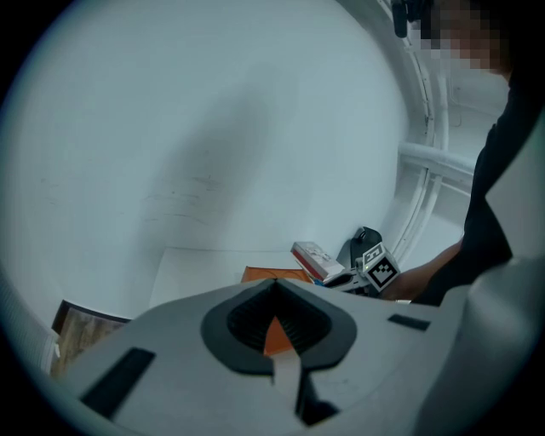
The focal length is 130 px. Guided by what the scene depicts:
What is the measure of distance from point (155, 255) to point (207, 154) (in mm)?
462

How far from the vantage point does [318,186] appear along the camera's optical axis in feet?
2.11

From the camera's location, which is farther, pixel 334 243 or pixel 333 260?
pixel 334 243

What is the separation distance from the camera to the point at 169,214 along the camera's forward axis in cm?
39.6

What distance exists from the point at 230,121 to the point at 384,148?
1202 millimetres

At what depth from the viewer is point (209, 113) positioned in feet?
1.07

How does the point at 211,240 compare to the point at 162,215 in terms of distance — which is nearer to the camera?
the point at 162,215

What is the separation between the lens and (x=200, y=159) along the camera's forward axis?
37.6 cm

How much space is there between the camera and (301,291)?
85 millimetres

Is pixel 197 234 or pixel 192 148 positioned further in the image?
pixel 197 234

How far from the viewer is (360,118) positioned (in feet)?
1.93

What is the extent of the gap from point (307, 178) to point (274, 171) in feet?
0.60

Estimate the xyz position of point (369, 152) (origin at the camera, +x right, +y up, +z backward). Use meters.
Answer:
(0.682, 0.457, -0.733)

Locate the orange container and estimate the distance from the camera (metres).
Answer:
(272,274), 0.435 metres

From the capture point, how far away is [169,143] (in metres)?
0.31

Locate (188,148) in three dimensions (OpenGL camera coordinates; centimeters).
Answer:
(-27.4, 22.3, -34.5)

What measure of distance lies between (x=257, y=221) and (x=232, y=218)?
0.12m

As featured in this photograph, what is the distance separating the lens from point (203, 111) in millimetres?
312
